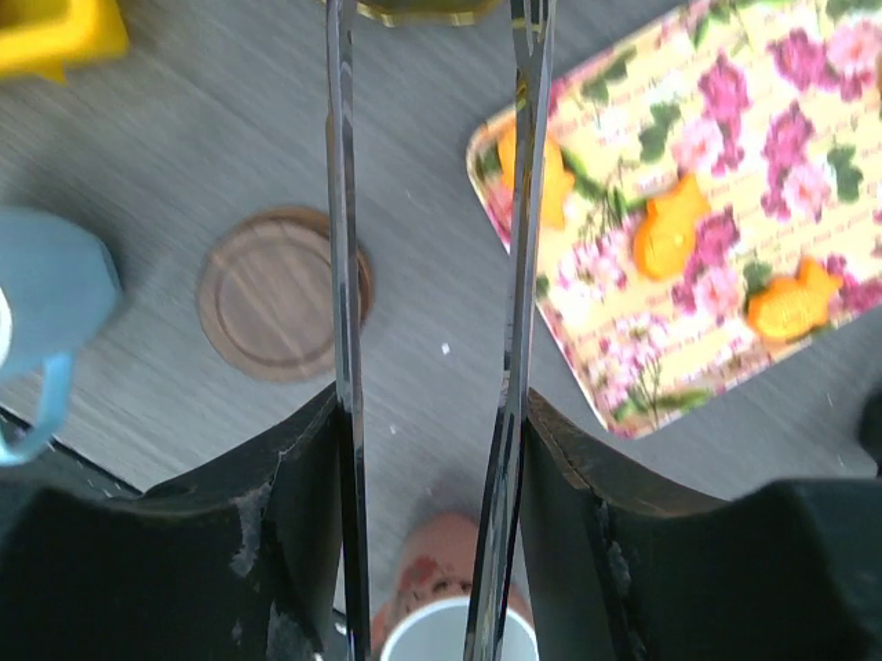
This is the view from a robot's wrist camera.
Operator: What's the along-axis gap between the gripper tips and the floral rectangular tray @ (717,138)?
A. 20.9 cm B. 10.8 cm C. 40.5 cm D. 5.6 cm
Robot: A
Operator: Quick one: lateral offset from the jaws to the floral rectangular tray @ (717,138)?
A. 16.4 cm to the left B. 16.4 cm to the right
Robot: B
